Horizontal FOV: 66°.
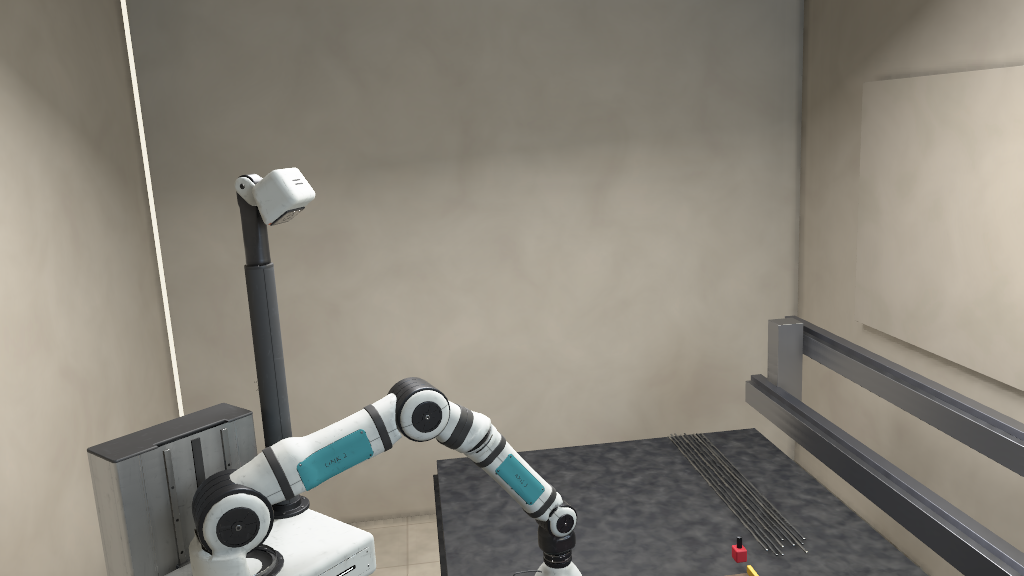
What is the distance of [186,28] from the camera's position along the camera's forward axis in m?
3.263

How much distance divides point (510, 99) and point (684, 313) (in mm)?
1294

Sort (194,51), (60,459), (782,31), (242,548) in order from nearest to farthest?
(242,548) < (60,459) < (194,51) < (782,31)

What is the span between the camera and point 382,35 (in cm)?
336.8

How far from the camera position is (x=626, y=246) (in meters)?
3.686

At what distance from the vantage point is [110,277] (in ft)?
9.560

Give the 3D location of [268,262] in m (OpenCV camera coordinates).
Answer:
(-0.448, -0.047, 1.461)

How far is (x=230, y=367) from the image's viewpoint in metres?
3.554

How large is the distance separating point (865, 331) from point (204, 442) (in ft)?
9.029

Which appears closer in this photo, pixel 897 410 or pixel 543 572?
pixel 543 572

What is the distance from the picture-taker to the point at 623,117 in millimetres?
3569

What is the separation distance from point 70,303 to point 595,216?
2.136m

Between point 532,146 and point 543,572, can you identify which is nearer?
point 543,572

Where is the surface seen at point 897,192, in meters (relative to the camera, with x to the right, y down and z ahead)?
(1.413, -0.350, 2.915)

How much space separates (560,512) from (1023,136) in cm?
178.7

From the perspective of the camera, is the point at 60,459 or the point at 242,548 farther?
the point at 60,459

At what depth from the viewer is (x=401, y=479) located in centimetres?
376.1

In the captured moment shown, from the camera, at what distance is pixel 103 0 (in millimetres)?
3056

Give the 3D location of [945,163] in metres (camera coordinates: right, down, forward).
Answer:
(1.441, -0.414, 2.643)

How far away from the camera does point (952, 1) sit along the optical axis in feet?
8.605

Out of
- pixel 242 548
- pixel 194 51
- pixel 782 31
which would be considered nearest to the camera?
pixel 242 548

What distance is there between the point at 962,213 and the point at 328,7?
2.524m

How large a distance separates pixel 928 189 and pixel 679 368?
1.459m
